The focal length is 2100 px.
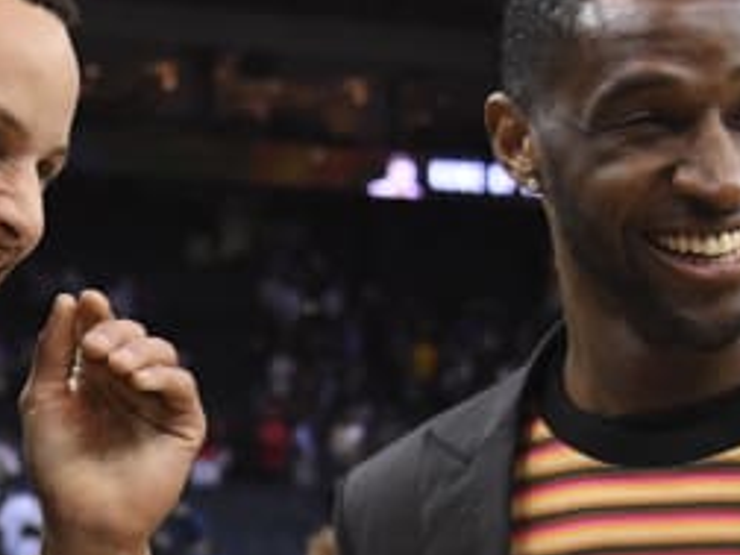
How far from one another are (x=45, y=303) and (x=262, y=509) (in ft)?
19.4

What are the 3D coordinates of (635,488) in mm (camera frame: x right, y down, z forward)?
(278, 222, 2213)

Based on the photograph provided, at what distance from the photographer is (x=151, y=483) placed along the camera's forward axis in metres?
2.11

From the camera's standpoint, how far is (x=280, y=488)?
23.5 metres

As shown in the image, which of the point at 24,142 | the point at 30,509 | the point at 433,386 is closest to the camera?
the point at 24,142

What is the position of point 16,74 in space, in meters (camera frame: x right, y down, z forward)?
(-0.31, -0.18, 1.83)

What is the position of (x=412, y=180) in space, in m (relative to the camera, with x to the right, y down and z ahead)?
(0.62, -1.41, 30.91)

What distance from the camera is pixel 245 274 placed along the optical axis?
30392 mm

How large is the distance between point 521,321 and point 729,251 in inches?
1157

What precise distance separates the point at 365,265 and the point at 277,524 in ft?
35.6

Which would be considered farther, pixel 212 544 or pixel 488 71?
pixel 488 71

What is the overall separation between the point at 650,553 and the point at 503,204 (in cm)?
3117

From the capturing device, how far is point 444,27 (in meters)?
31.8

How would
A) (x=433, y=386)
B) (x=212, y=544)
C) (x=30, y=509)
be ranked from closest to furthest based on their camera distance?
(x=30, y=509)
(x=212, y=544)
(x=433, y=386)

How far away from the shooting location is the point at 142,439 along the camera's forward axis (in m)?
2.14

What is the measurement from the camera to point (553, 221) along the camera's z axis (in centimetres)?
229

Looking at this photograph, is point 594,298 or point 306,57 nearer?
point 594,298

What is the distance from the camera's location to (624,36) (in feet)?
7.19

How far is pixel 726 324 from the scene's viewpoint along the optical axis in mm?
2186

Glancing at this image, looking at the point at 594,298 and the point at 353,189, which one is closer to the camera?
the point at 594,298

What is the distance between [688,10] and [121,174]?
90.7 feet

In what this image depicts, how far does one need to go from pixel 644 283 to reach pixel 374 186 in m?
28.6

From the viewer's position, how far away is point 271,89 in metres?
31.8
